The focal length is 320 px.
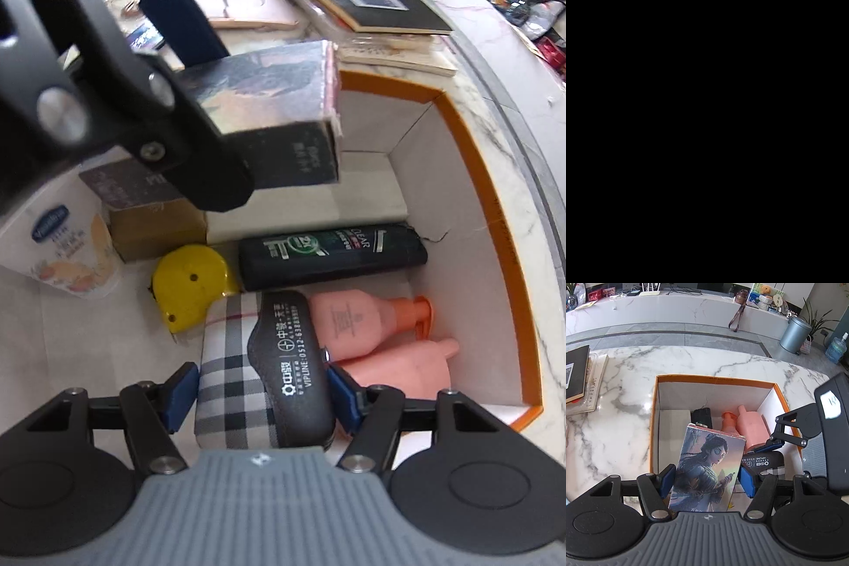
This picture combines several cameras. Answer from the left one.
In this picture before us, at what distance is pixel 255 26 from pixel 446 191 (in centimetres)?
29.3

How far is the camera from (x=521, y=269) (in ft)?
0.49

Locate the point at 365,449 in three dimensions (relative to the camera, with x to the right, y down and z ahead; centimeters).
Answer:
(1.8, 3.5, 6.2)

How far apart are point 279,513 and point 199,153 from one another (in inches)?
2.90

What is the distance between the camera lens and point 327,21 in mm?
292

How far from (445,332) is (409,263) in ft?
0.19

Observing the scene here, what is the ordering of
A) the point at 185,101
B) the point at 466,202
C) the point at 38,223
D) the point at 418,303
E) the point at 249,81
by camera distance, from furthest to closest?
the point at 418,303, the point at 466,202, the point at 38,223, the point at 249,81, the point at 185,101

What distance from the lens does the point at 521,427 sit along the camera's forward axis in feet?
0.42

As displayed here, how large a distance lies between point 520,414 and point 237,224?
0.21 metres

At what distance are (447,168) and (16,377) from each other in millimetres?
293

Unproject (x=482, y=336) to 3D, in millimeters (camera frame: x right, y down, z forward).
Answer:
(129, 34, 180)

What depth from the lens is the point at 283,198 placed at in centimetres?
21.5

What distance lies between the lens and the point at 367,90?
6.72 inches

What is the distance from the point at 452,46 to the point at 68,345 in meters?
1.87

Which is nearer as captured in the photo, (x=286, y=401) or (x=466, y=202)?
(x=286, y=401)

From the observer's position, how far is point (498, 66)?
1.15 m

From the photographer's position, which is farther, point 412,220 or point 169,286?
point 412,220

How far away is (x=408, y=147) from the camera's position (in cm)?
21.9

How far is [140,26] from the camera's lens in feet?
0.83

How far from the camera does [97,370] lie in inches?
7.39

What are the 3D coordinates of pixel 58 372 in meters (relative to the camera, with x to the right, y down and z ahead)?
(-0.153, 0.061, 0.180)

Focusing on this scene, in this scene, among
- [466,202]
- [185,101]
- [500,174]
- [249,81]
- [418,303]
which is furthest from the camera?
[500,174]

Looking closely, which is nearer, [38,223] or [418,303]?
[38,223]
